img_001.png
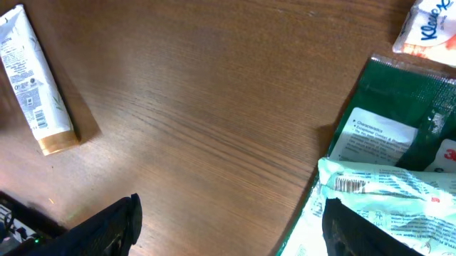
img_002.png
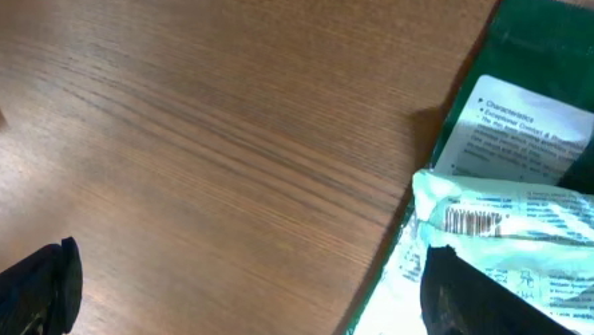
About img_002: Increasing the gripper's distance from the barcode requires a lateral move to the left.
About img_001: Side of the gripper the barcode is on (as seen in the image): right
